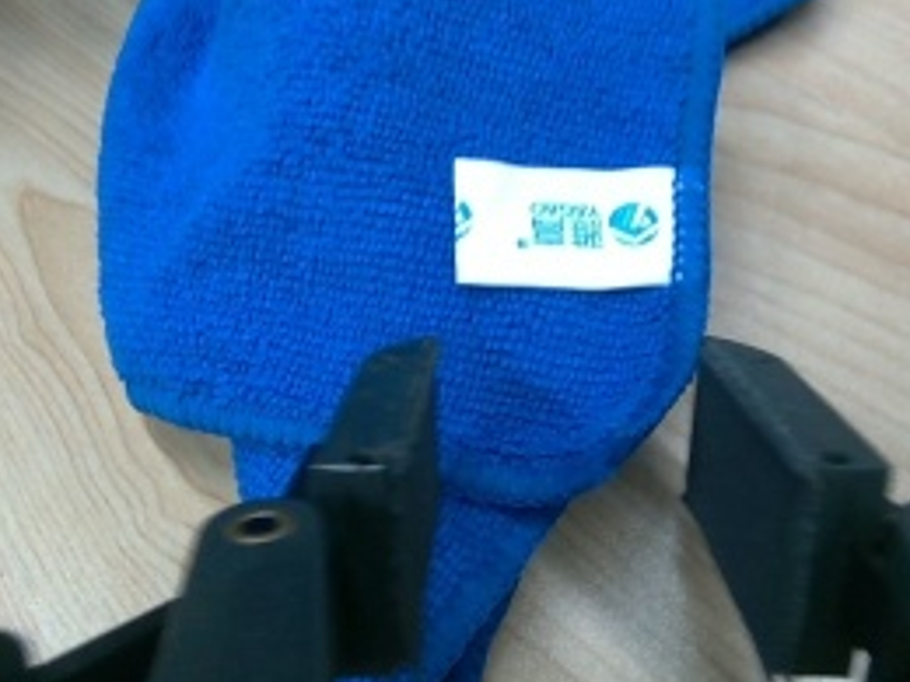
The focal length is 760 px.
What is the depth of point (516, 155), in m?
0.131
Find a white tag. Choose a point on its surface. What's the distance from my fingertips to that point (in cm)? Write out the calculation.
Where the fingertips would meet: pixel (562, 393), depth ≈ 11.2 cm
White tag: pixel (561, 229), depth ≈ 12.8 cm
Forward = object depth − fingertip depth = 12.8 − 11.2 = 1.6 cm
Right of the fingertips ≈ 0.1 cm
Down from the fingertips ≈ -2.7 cm
Straight-line distance = √(forward² + right² + down²) = √(1.6² + 0.1² + (-2.7)²) = 3.1 cm
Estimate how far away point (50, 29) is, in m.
0.218
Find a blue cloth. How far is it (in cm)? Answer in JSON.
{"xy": [348, 57], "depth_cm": 13.1}
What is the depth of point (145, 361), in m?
0.132
